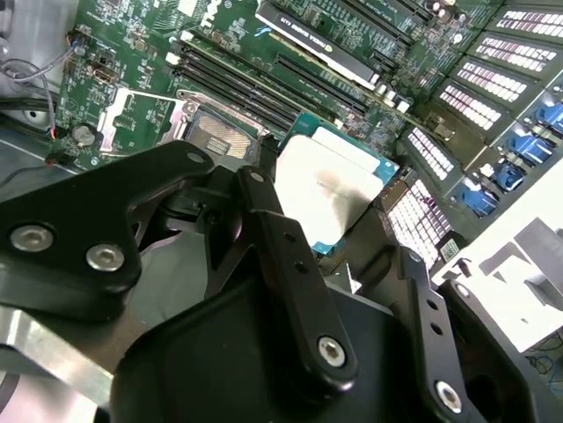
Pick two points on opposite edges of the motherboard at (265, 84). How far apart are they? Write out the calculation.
Physical span ≈ 32.3 cm
Endpoints: (62, 84), (438, 84)
Apparent span = 438 − 62 = 376 px
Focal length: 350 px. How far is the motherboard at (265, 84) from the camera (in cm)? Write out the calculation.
Distance from the camera = focal length × physical span ÷ apparent span = 350 × 32.3 ÷ 376 = 30.1 cm
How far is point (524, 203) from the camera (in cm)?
18.1
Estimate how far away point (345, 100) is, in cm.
30.0
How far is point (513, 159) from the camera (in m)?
0.208
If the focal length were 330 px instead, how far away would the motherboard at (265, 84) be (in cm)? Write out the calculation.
Distance from the camera = focal length × physical span ÷ apparent span = 330 × 32.3 ÷ 376 = 28.3 cm
